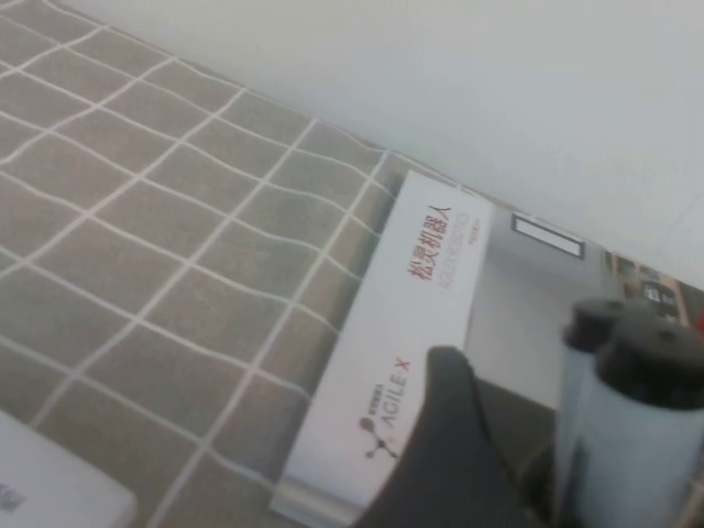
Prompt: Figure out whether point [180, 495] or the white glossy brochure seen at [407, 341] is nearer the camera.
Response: Point [180, 495]

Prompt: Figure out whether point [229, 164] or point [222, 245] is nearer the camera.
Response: Point [222, 245]

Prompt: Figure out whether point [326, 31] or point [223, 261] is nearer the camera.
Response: Point [223, 261]

